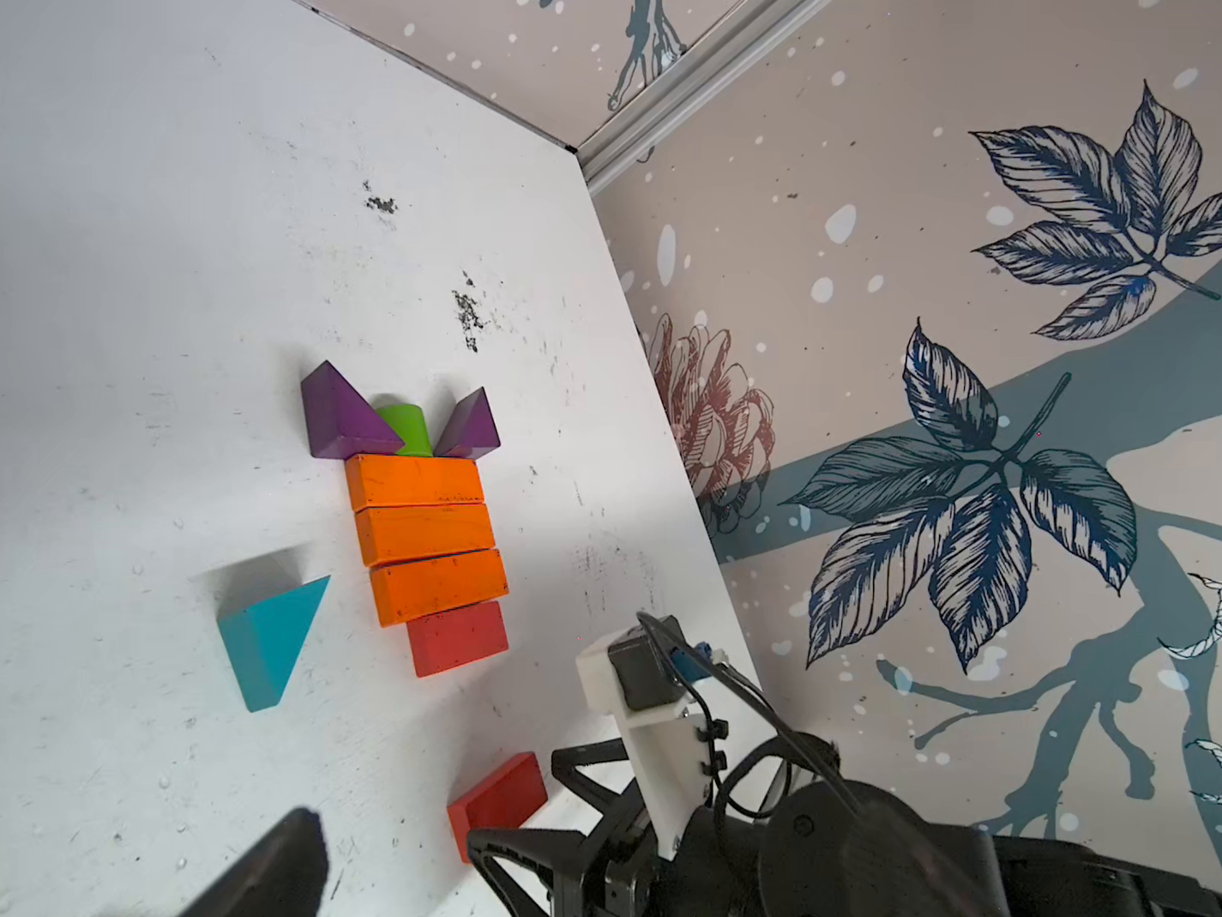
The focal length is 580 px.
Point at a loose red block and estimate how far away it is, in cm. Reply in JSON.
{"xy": [496, 796], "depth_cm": 32.9}
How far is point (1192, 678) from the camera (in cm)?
48.8
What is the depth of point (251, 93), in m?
0.354
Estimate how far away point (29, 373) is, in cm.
22.9
